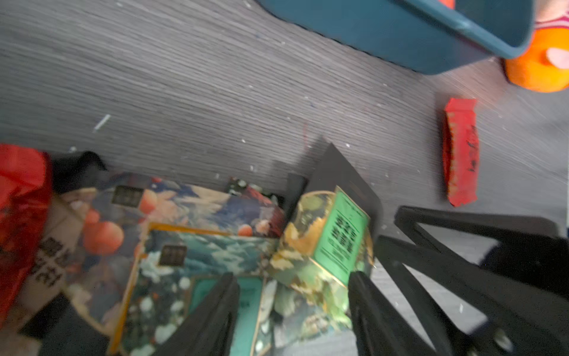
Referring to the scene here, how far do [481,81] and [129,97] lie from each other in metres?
0.366

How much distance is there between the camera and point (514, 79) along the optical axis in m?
0.272

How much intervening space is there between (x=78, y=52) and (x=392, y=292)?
26.1cm

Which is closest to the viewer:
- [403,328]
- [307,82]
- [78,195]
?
[403,328]

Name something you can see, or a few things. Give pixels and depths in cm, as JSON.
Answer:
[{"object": "tea bags", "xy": [197, 246], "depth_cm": 9.1}]

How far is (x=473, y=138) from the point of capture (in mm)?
215

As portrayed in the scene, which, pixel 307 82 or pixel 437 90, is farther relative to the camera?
pixel 437 90

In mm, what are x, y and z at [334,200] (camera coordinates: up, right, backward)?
(-17, 30, -128)

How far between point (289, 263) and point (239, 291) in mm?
28

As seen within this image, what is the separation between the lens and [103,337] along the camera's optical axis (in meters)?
0.075

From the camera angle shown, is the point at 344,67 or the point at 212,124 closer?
the point at 212,124

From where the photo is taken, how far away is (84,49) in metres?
0.094

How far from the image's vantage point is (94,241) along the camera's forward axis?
0.079 metres

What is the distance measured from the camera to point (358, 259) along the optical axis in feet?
0.435

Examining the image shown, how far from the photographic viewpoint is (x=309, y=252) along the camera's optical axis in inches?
4.38

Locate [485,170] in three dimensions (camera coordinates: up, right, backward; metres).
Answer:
(0.002, 0.252, -0.253)

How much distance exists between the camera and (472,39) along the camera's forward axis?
0.131 metres

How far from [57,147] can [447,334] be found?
0.702ft
